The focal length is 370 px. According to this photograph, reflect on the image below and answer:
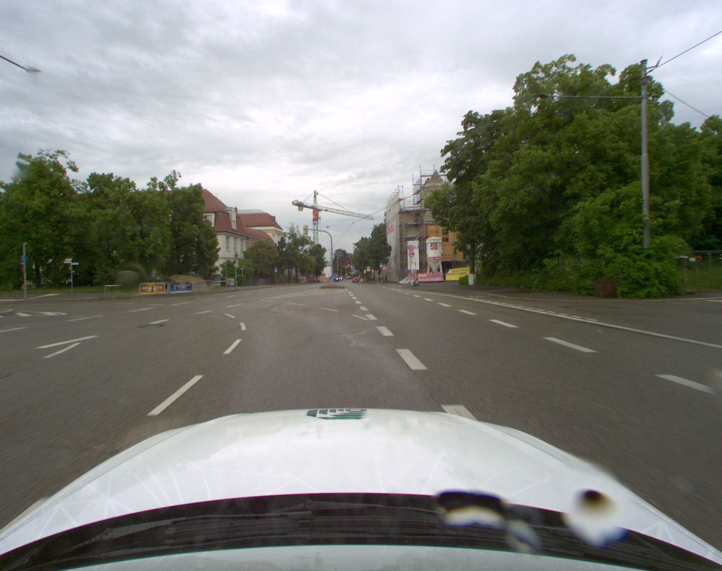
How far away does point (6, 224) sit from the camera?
94.3 feet

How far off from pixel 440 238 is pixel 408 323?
46182mm

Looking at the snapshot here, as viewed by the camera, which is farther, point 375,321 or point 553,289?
point 553,289

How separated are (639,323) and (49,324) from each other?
1728 cm

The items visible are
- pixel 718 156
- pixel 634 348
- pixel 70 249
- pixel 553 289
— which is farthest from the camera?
pixel 718 156

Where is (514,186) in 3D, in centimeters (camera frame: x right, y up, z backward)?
(898, 581, -2236)

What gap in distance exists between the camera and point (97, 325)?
10.7m

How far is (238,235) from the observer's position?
65770 mm

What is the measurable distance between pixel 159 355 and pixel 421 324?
259 inches

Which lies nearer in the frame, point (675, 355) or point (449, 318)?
point (675, 355)

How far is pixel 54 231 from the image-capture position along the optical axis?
104 ft

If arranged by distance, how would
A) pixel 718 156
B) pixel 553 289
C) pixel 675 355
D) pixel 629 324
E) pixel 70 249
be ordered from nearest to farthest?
pixel 675 355, pixel 629 324, pixel 553 289, pixel 70 249, pixel 718 156

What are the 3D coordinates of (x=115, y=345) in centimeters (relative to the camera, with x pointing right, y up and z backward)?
(-534, -128, -764)

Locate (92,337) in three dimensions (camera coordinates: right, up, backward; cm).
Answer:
(-669, -127, -871)

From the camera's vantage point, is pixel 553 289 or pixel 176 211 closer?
pixel 553 289

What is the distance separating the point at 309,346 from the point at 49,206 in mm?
36550

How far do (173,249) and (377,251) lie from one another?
30720 mm

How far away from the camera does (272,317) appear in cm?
1222

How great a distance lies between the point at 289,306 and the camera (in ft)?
52.2

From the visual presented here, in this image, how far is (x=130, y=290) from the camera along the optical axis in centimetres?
3141

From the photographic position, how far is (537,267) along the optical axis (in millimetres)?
27063

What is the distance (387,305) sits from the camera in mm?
16437

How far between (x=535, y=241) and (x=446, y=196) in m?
13.4
